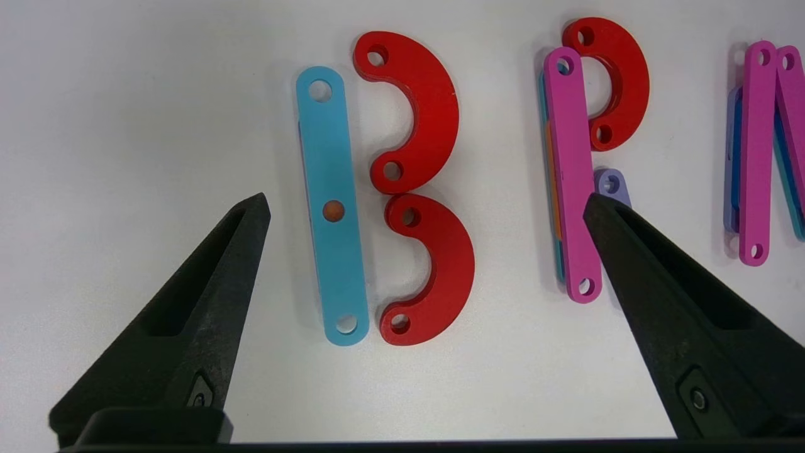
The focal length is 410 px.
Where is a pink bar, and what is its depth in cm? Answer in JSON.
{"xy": [563, 85], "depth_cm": 19.9}
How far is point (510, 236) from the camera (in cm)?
21.1
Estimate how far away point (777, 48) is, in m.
0.249
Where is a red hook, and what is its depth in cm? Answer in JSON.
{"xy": [409, 68], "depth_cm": 18.2}
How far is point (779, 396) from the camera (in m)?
0.062
